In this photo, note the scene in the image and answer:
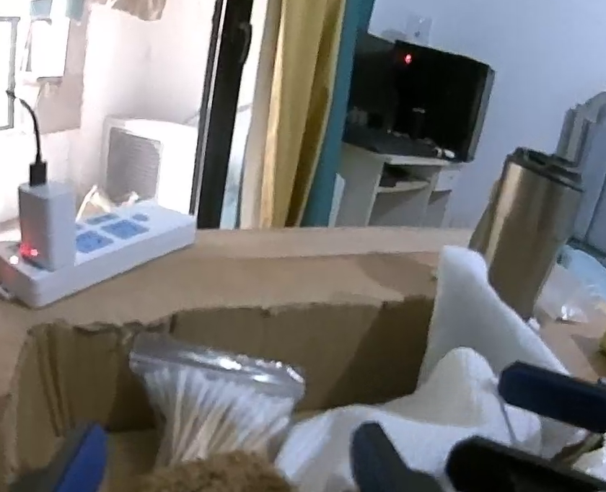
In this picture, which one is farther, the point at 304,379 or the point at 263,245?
the point at 263,245

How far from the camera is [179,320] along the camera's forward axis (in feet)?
0.611

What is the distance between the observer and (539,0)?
1668 millimetres

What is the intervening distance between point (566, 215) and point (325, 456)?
1.112ft

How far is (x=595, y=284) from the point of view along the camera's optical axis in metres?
1.374

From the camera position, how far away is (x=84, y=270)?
301 millimetres

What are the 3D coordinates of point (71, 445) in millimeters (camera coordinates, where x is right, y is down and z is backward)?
(-54, 46, -86)

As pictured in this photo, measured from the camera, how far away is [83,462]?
85mm

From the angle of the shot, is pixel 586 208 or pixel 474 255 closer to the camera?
pixel 474 255

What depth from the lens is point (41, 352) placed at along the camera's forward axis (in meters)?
0.154

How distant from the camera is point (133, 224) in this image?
14.77 inches

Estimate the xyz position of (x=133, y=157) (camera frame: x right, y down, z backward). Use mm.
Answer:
(-904, -509, -2277)

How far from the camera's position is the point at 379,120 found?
1782mm

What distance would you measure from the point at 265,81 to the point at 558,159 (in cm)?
74.9

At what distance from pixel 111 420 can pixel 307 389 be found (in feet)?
0.348

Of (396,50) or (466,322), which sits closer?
(466,322)

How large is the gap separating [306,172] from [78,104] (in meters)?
1.689
